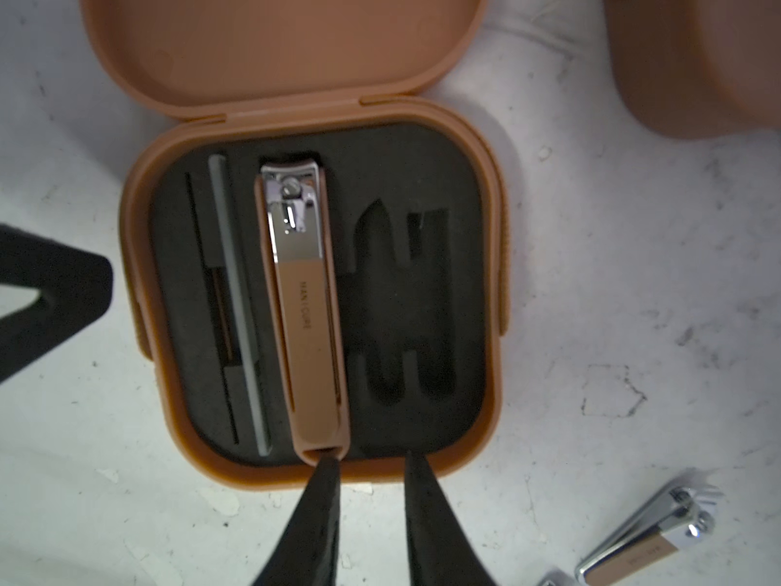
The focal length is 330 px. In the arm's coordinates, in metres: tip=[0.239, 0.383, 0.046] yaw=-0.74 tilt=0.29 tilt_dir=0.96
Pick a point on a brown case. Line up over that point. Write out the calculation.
Brown case: at (186, 53)
Spot straight below the gripper: (372, 440)
Offset right in the picture ≈ -0.052 m
Offset up in the picture ≈ 0.110 m
Picture right, in the arm's axes = (cos(yaw), sin(yaw)) = (cos(-0.74), sin(-0.74)) = (0.738, -0.674)
Picture up, in the arm's axes = (-sin(yaw), cos(yaw)) = (0.674, 0.738)
Move = offset right · picture right + offset up · picture up = -0.052 · (0.738, -0.674) + 0.110 · (0.674, 0.738) = (0.036, 0.116) m
New position = tip + move = (0.239, 0.383) + (0.036, 0.116) = (0.275, 0.499) m
Length of the move = √(0.036² + 0.116²) = 0.121 m
Lined up already (within 0.02 m)? 0.121 ≥ 0.02, so no
